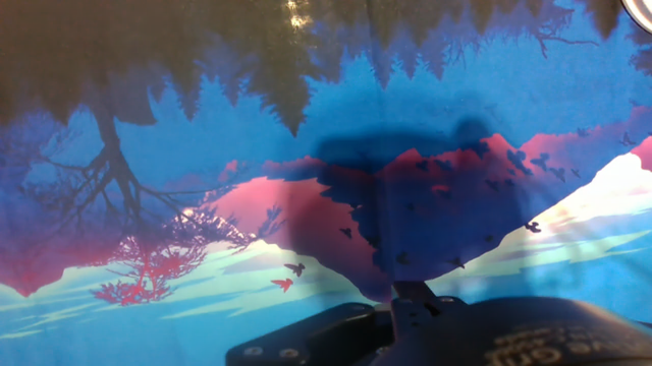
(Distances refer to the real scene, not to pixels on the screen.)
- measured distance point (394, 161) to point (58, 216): 307 mm
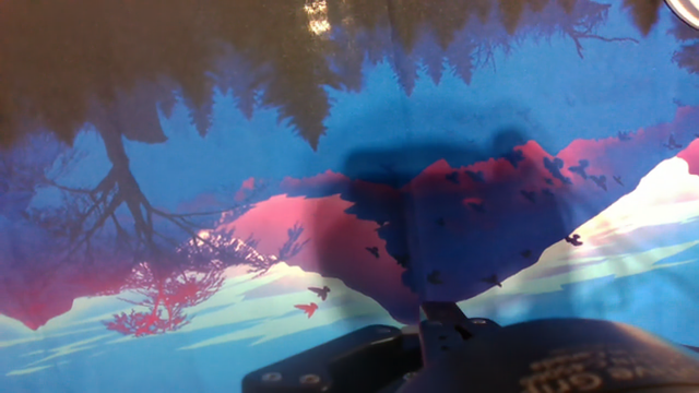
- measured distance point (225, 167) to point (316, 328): 165 mm
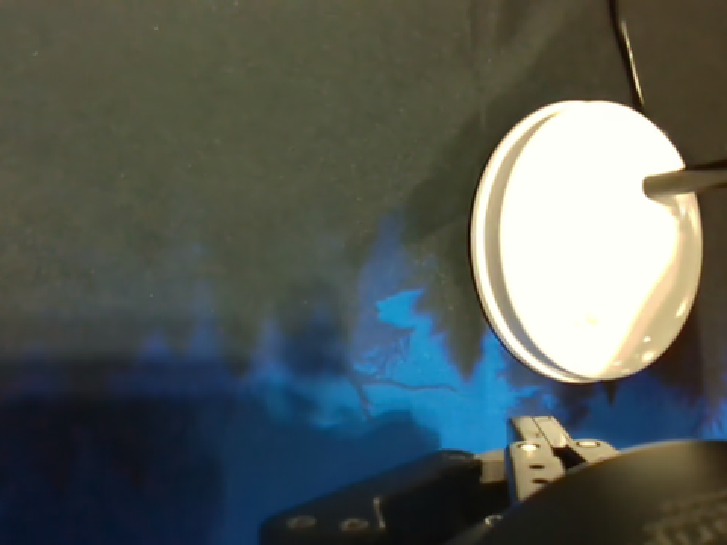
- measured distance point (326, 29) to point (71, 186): 118 mm
